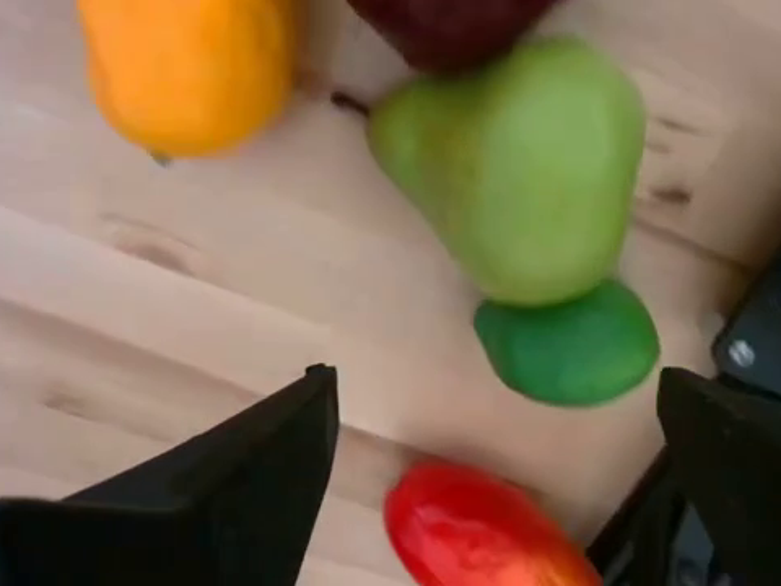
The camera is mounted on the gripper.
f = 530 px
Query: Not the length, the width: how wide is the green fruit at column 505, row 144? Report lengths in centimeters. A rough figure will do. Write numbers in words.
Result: Seven centimetres.
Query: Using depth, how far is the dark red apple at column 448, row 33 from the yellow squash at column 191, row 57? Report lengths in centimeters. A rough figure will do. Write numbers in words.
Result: Seven centimetres.
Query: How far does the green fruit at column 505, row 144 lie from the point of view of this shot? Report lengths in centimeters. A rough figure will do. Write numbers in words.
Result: Thirteen centimetres.
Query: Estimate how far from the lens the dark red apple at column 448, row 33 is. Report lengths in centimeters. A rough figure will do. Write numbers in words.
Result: Thirteen centimetres.
